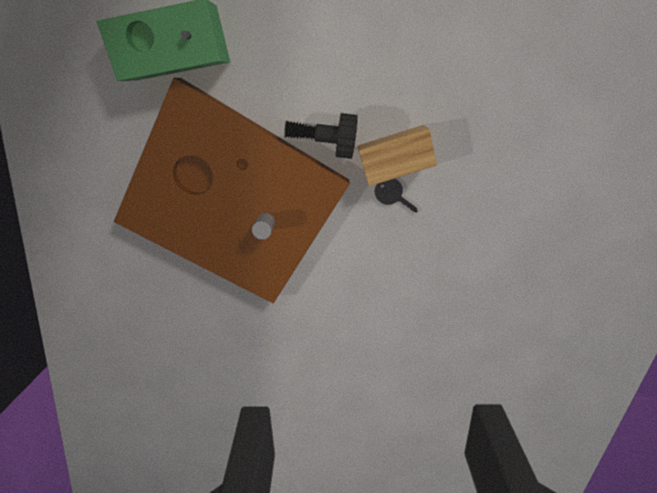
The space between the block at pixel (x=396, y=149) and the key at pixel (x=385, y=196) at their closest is 0.004m.
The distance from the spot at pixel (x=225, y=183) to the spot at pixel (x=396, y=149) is 0.159m.
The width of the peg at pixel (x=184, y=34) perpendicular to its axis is 0.006m.
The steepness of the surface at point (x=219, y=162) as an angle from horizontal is 0 degrees.
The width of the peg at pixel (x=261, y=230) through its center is 0.017m.
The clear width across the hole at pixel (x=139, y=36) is 0.022m.
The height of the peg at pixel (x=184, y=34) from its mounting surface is 0.008m.
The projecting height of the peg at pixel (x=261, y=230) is 0.024m.
